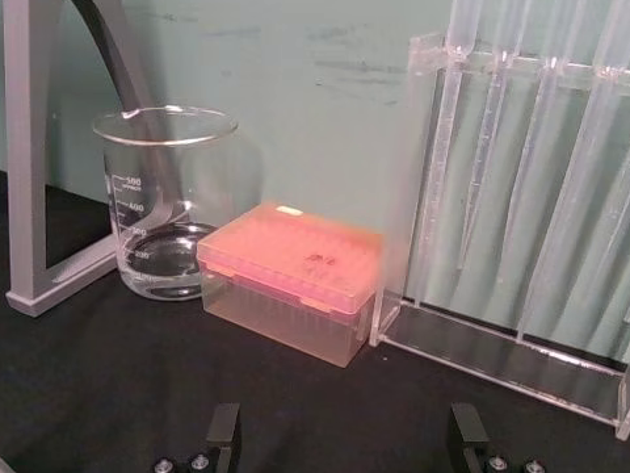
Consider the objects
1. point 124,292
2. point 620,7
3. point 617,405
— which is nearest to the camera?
point 620,7

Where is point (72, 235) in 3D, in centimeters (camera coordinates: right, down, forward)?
(-20.8, 0.0, 44.4)

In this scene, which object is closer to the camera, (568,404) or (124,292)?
(568,404)

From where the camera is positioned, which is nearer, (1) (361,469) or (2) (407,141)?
(1) (361,469)

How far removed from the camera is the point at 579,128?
288 mm

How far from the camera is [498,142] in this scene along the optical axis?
312 mm

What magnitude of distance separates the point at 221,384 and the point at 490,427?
0.502 ft

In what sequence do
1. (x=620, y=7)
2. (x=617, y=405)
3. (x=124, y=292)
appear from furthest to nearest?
(x=124, y=292) > (x=617, y=405) > (x=620, y=7)

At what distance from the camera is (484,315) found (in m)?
0.362

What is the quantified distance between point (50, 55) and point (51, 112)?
0.211 meters

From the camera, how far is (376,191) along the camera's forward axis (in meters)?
0.367

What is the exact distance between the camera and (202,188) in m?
0.340

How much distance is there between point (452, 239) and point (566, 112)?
0.107m

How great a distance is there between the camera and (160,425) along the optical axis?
0.268m

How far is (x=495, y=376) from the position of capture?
312 millimetres

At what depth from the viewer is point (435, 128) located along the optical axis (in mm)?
321

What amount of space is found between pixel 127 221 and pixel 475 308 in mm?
245

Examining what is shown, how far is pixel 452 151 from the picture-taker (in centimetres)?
32.6

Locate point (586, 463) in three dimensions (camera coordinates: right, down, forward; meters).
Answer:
(0.139, 0.116, 0.258)

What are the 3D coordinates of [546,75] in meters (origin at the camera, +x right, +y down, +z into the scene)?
(0.120, -0.083, 0.268)

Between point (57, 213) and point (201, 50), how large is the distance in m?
0.214

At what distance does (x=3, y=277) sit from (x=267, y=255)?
20.7cm
